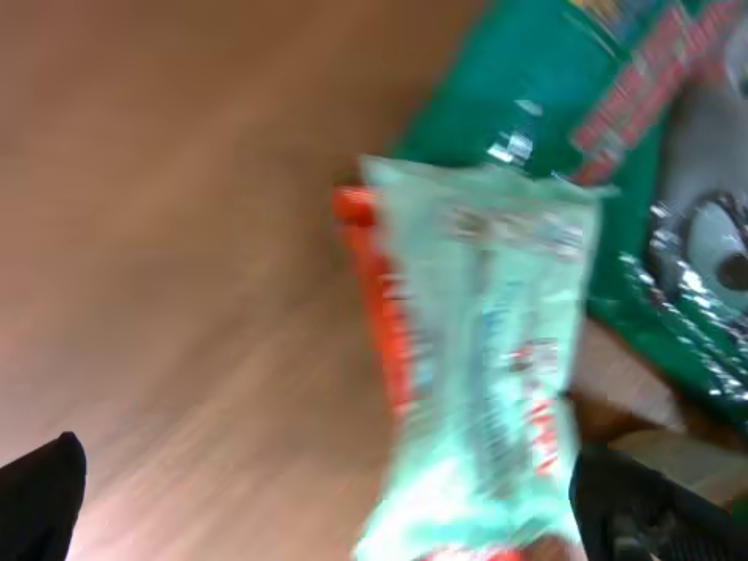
Operator: Quick one: lateral offset from the jaws to the green bag at 708,203, in centimetres?
Robot: right: 14.6
Operator: What advance is still needed to bring the fingertips level with the green bag at 708,203, in centimetres?
Robot: 11.7
